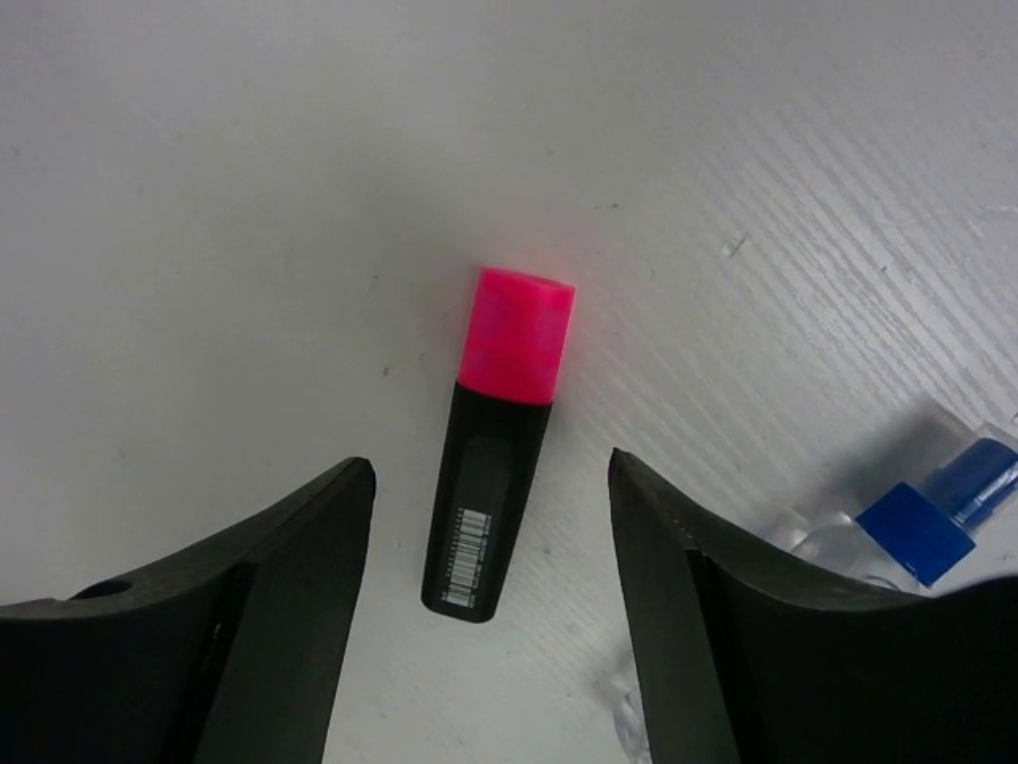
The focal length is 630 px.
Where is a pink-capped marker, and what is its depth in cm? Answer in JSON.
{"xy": [506, 378], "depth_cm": 16.7}
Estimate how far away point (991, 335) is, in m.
0.163
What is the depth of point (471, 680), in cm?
20.8
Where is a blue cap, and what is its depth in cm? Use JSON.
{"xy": [924, 526], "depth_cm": 15.4}
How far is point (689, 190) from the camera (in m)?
0.165
